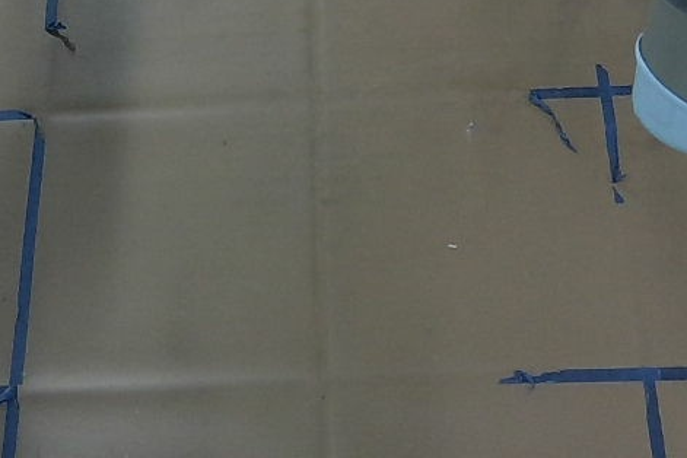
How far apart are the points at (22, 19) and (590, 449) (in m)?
0.606
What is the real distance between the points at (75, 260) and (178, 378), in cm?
13.2
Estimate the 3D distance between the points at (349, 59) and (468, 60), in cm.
10.5
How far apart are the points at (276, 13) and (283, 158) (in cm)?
14.0
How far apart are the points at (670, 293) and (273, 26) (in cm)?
40.0
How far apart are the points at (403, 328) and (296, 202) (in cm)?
13.6
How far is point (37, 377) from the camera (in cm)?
80.0
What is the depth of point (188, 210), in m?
0.852
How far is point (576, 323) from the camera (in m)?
0.795
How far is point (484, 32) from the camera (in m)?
0.906
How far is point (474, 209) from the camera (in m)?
0.835
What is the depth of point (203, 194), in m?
0.859
